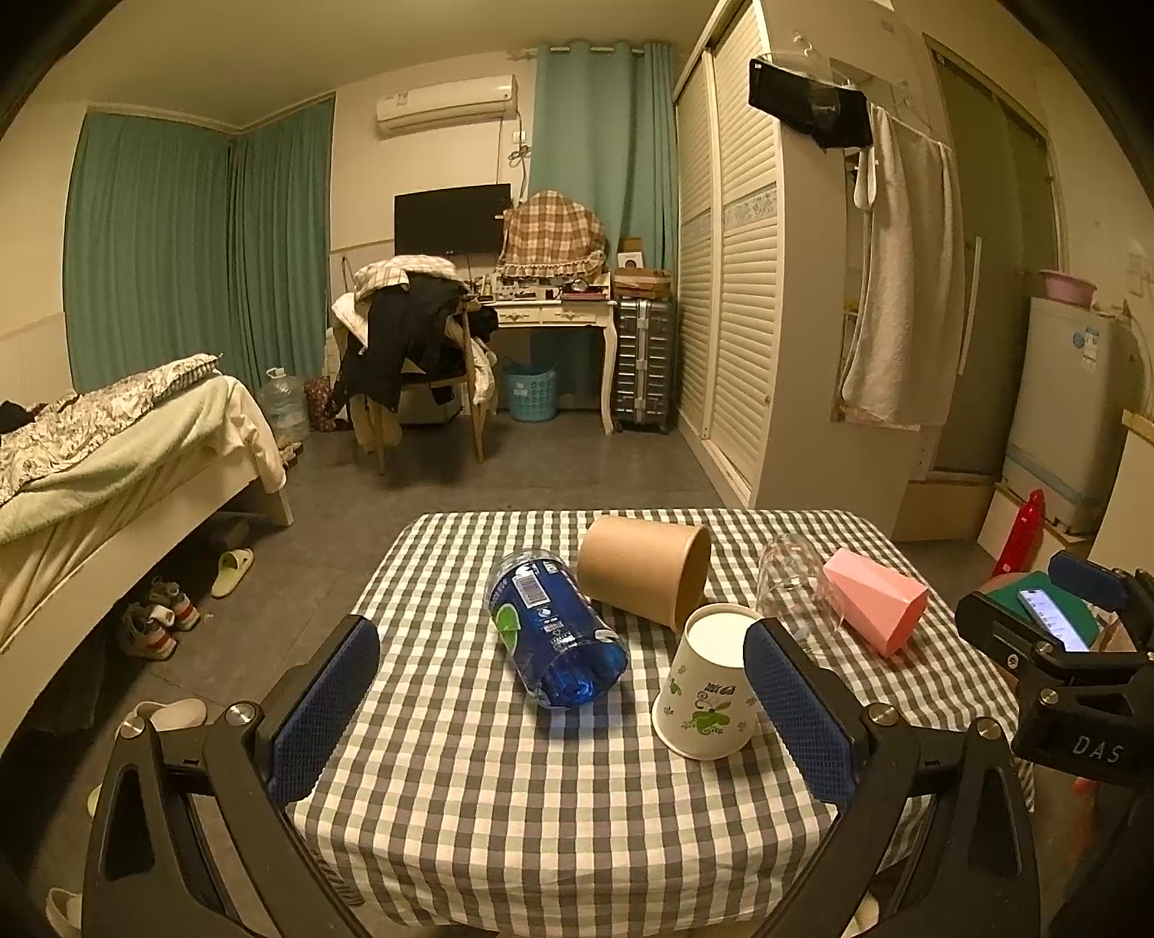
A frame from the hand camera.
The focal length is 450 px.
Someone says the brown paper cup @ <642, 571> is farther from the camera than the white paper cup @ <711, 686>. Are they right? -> yes
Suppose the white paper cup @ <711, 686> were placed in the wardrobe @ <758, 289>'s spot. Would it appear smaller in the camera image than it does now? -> yes
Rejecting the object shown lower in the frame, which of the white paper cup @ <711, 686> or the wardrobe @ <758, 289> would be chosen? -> the wardrobe
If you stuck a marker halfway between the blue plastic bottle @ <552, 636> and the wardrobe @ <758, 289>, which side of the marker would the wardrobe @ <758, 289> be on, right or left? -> right
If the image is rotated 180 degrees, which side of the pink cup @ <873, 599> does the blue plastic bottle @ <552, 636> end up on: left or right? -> right
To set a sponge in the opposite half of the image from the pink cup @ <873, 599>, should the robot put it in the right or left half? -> left
